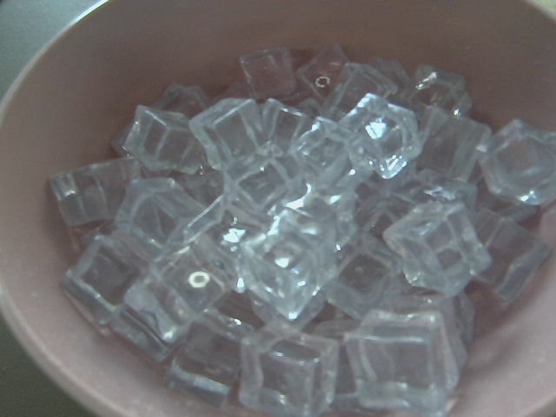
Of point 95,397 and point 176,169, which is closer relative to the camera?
point 95,397

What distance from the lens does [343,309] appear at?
148 mm

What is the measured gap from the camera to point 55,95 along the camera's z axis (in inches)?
6.22

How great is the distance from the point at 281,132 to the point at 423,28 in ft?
0.255

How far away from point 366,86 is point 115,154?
4.76 inches

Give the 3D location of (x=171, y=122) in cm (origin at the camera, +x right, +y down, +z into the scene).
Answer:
(-4.6, -3.8, 17.5)

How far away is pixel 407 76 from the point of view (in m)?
0.191

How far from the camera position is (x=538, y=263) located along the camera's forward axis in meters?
0.151

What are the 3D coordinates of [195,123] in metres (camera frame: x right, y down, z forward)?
(-0.036, -0.038, 0.176)

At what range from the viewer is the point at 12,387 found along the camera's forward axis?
0.582 feet

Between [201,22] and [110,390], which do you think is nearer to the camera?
[110,390]

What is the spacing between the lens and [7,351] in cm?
18.6

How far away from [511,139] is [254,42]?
12.4 cm

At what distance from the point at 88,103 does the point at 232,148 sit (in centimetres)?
6.4

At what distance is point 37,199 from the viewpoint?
0.487ft

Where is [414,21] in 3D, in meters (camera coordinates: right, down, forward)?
(0.060, -0.084, 0.178)

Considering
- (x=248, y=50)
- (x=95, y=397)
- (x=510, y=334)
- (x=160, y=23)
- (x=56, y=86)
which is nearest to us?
(x=95, y=397)

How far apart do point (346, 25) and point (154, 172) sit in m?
0.111

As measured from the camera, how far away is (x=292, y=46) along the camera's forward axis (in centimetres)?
20.2

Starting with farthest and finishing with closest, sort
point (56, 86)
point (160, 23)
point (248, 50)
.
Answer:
1. point (248, 50)
2. point (160, 23)
3. point (56, 86)

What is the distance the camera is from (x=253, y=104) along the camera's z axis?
0.593 ft

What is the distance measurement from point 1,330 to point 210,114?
14.3 centimetres

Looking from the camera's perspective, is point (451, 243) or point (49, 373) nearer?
point (49, 373)
